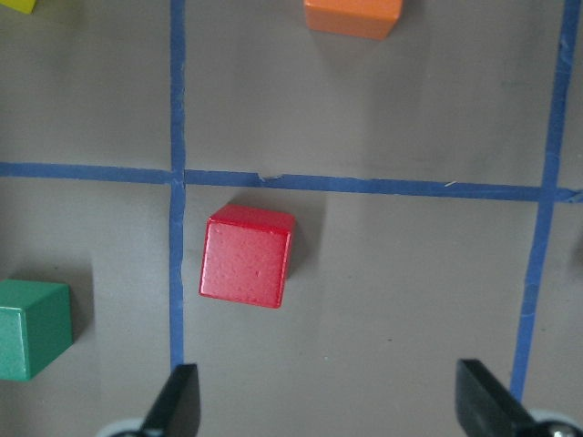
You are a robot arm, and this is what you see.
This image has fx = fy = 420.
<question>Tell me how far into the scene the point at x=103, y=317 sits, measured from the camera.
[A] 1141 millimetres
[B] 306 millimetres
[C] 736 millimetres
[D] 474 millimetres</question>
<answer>B</answer>
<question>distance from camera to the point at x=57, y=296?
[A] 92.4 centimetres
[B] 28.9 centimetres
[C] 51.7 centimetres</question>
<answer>B</answer>
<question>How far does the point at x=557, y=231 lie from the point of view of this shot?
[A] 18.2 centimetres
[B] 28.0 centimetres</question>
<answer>B</answer>
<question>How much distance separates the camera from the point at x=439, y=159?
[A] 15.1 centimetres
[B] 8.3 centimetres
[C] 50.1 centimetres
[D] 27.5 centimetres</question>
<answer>D</answer>
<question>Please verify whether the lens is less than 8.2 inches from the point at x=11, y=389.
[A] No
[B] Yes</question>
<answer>A</answer>
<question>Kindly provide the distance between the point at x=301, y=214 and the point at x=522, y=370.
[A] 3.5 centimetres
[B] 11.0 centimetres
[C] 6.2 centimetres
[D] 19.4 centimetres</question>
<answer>D</answer>
